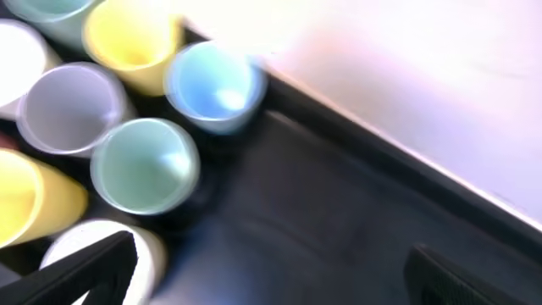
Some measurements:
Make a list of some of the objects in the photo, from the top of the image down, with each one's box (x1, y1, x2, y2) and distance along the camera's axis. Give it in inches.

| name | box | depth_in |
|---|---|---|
| yellow cup | [83, 0, 182, 96] | 10.1 |
| white cup | [0, 19, 60, 120] | 8.9 |
| blue cup | [164, 41, 267, 135] | 10.1 |
| gray cup | [17, 63, 134, 158] | 9.3 |
| light green cup | [91, 119, 200, 215] | 9.4 |
| white cup | [40, 219, 166, 305] | 8.1 |

